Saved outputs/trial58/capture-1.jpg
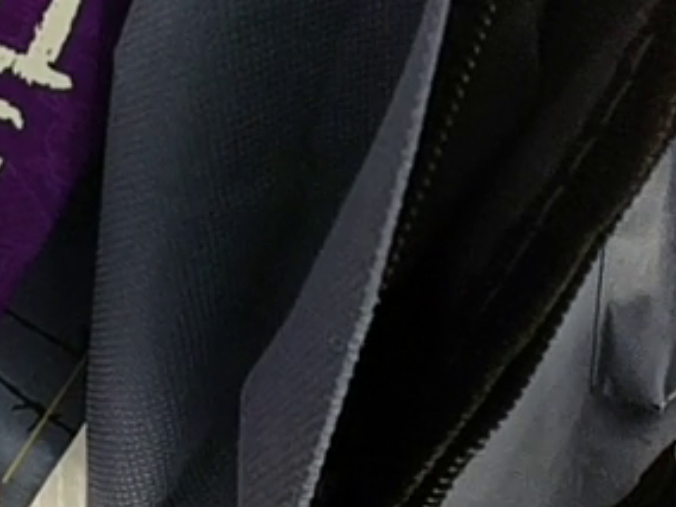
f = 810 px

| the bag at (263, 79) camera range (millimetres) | 99 |
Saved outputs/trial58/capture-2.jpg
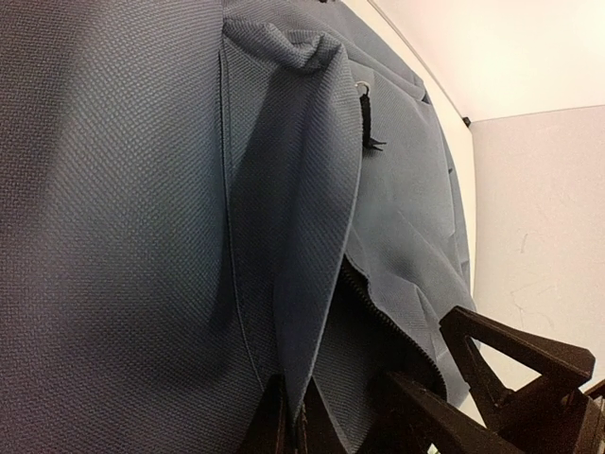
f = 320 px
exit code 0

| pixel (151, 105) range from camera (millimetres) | 77 |
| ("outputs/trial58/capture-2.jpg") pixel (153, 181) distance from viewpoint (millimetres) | 78 |
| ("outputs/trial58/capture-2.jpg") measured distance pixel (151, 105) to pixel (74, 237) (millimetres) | 40 |
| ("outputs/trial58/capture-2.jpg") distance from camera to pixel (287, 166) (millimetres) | 101 |
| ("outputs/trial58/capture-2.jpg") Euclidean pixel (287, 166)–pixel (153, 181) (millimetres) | 42 |
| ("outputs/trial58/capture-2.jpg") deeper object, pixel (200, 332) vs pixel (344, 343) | pixel (344, 343) |
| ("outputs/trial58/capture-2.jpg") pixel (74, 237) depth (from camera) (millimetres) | 62 |
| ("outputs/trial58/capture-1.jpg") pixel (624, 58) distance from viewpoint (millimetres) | 80 |
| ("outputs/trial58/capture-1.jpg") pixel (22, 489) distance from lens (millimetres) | 119 |
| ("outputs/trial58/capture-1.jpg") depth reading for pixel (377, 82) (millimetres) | 97 |
